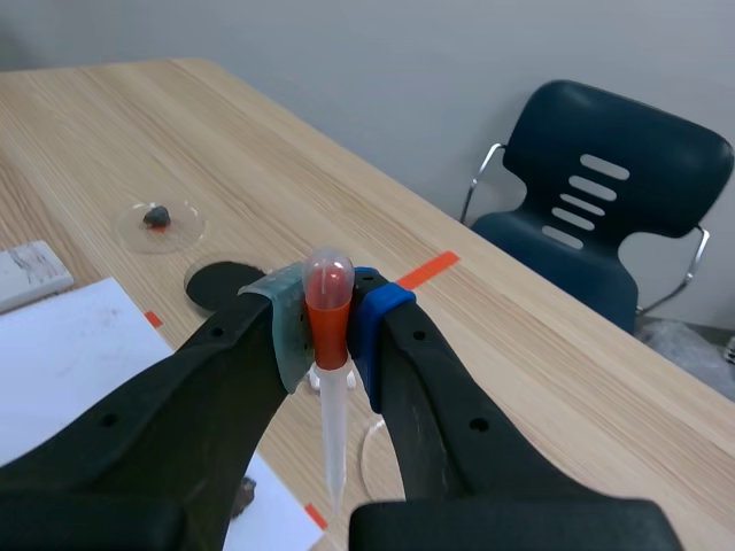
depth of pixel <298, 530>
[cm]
29.4

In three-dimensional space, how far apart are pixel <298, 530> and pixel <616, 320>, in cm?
96.9

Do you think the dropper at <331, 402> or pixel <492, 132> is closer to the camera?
dropper at <331, 402>

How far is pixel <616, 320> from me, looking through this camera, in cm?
104.2

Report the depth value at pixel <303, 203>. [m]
0.573

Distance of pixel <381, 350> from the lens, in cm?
9.6

